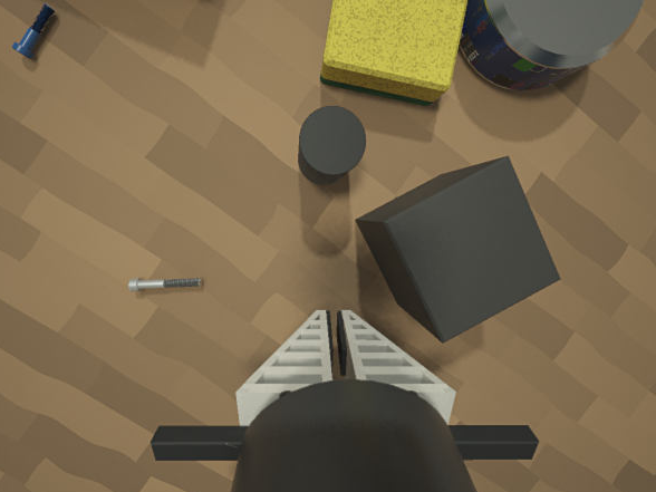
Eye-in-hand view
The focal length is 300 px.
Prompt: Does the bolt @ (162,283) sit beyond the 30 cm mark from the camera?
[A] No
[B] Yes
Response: A

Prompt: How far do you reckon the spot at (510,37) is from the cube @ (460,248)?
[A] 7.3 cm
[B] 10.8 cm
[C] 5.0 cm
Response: B

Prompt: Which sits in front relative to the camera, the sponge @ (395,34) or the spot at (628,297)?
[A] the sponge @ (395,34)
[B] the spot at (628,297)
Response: A

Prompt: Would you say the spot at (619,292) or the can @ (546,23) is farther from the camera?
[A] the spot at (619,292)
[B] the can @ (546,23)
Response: A

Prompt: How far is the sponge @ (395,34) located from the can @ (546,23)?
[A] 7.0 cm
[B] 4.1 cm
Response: A

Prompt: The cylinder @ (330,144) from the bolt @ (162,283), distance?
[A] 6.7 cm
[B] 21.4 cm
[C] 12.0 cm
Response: C

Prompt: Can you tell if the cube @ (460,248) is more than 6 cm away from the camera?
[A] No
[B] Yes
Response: B

